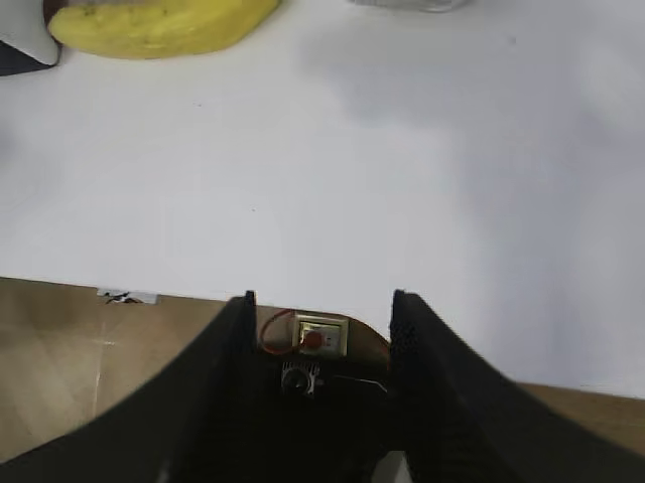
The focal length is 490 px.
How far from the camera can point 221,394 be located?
0.284 ft

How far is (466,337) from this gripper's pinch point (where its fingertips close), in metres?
0.19

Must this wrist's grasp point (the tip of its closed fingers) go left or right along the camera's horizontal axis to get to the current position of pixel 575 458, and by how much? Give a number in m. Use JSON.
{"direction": "right", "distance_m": 0.031}

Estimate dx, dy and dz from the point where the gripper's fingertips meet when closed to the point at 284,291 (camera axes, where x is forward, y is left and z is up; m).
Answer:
(0.200, 0.025, -0.019)

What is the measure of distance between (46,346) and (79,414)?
18.5 centimetres

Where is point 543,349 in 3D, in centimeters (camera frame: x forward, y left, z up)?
(27.9, -12.3, -7.1)

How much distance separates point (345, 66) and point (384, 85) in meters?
0.03

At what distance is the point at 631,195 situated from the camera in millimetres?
276

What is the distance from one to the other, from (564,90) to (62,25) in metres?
0.34

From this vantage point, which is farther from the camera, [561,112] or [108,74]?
[108,74]

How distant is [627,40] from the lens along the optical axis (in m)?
0.29

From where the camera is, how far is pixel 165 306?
1.18m

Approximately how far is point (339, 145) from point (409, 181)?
0.172 feet

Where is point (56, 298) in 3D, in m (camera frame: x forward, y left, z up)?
(1.236, 0.664, -0.187)

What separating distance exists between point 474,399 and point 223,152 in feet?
0.97

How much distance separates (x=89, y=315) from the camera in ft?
4.00

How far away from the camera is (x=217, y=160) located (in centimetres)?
34.4

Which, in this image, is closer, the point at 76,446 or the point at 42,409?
the point at 76,446

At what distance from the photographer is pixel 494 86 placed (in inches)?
11.90

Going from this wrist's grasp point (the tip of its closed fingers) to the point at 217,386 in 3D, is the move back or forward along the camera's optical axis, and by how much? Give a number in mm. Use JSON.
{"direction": "back", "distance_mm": 38}

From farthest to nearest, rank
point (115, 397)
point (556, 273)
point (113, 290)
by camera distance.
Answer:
1. point (115, 397)
2. point (113, 290)
3. point (556, 273)

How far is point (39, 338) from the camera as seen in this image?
124.1 centimetres

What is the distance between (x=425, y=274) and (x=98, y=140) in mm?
258

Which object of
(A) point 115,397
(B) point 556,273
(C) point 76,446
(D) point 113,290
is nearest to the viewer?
(C) point 76,446

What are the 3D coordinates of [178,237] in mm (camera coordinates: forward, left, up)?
(345, 102, -11)

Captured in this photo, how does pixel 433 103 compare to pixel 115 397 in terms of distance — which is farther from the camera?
pixel 115 397

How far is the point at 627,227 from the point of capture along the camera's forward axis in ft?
0.90
